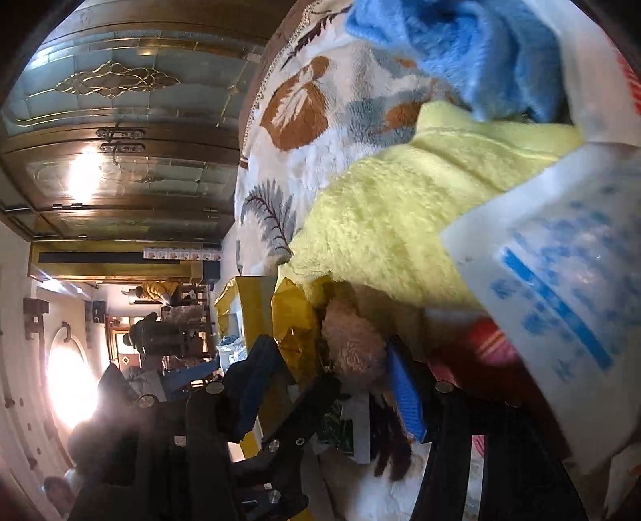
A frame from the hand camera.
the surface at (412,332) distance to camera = 12 cm
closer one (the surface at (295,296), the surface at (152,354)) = The surface at (295,296)
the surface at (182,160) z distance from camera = 110 cm
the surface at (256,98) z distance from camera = 30 cm
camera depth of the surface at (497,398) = 7 cm
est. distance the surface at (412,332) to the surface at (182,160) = 146 cm
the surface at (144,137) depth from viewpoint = 81 cm
